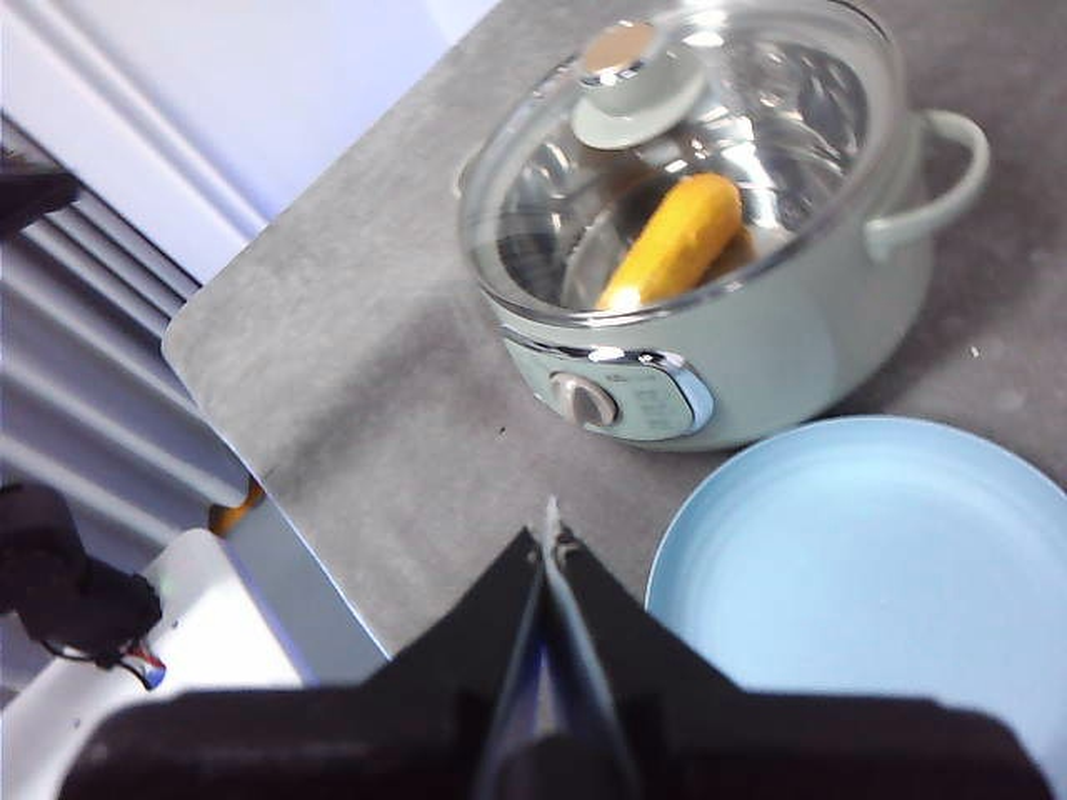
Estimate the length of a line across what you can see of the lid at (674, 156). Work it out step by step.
Real size ≈ 23.4 cm
Endpoints: (461, 224), (901, 84)
Apparent size = √((901 - 461)² + (224 - 84)²) = 462 px
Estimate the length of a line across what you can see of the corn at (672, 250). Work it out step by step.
Real size ≈ 4.4 cm
Endpoints: (642, 230), (704, 272)
Apparent size = √((704 - 642)² + (272 - 230)²) = 75 px
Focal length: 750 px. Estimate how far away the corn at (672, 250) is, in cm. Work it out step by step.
Depth = focal length × real size / apparent size = 750 × 4.4 / 75 = 44.0 cm
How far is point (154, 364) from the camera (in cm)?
149.7
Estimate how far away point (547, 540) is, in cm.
12.2
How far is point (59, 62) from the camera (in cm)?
121.0
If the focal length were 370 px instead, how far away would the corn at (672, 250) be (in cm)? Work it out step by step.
Depth = focal length × real size / apparent size = 370 × 4.4 / 75 = 21.7 cm
